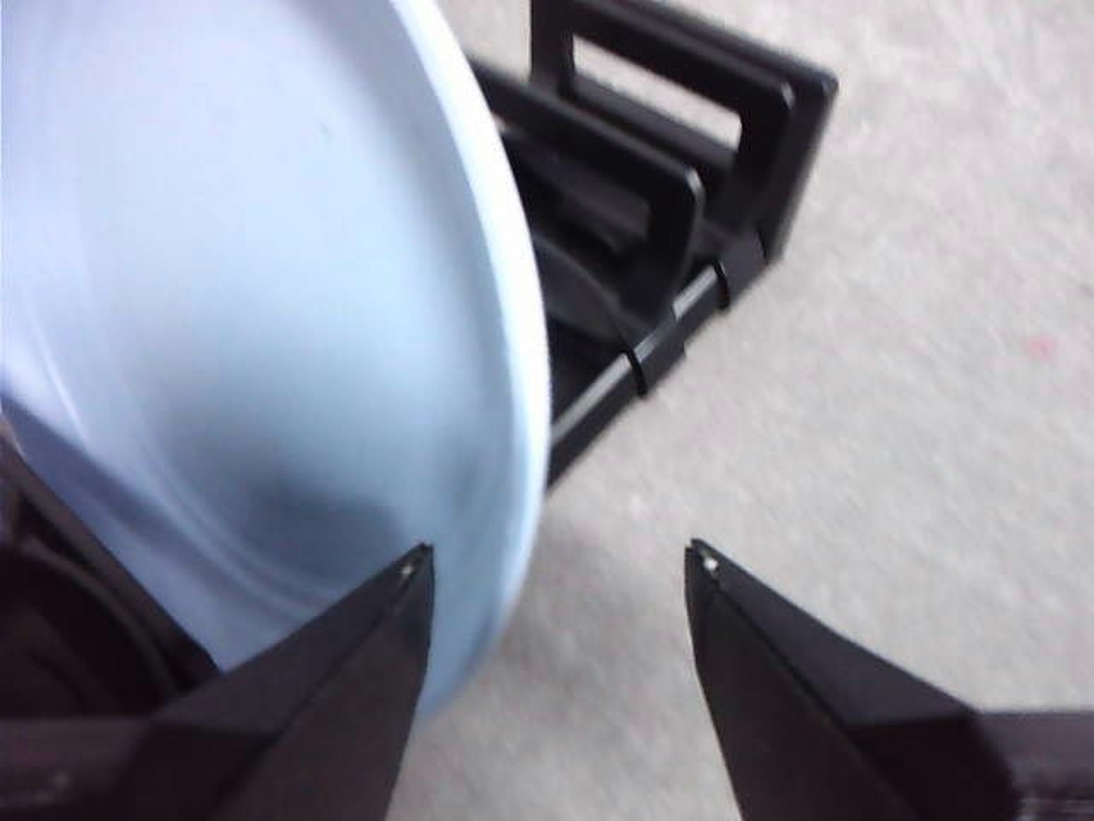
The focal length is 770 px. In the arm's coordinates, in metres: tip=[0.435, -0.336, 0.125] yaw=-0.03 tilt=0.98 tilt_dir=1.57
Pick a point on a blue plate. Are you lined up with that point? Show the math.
Blue plate: at (258, 308)
Where the gripper would land, going straight down: (575, 727)
Gap right in the picture ≈ -0.068 m
Gap up in the picture ≈ 0.065 m
Picture right, in the arm's axes = (cos(yaw), sin(yaw)) = (cos(-0.03), sin(-0.03)) = (1.000, -0.030)
Picture up, in the arm's axes = (-sin(yaw), cos(yaw)) = (0.030, 1.000)
Move = gap right × picture right + gap up × picture up = -0.068 × (1.000, -0.030) + 0.065 × (0.030, 1.000) = (-0.066, 0.067) m
Target = tip + move = (0.435, -0.336) + (-0.066, 0.067) = (0.369, -0.269) m
Distance to move = √((-0.066)² + 0.067²) = 0.094 m
Lined up (within 0.02 m)? 0.094 ≥ 0.02, so no
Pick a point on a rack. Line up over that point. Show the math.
Rack: at (684, 171)
Where the gripper would land, going straight down: (575, 727)
Gap right in the picture ≈ 0.035 m
Gap up in the picture ≈ 0.130 m
Picture right, in the arm's axes = (cos(yaw), sin(yaw)) = (cos(-0.03), sin(-0.03)) = (1.000, -0.030)
Picture up, in the arm's axes = (-sin(yaw), cos(yaw)) = (0.030, 1.000)
Move = gap right × picture right + gap up × picture up = 0.035 × (1.000, -0.030) + 0.130 × (0.030, 1.000) = (0.039, 0.129) m
Target = tip + move = (0.435, -0.336) + (0.039, 0.129) = (0.474, -0.207) m
Distance to move = √(0.039² + 0.129²) = 0.135 m
Lined up already (within 0.02 m)? 0.135 ≥ 0.02, so no
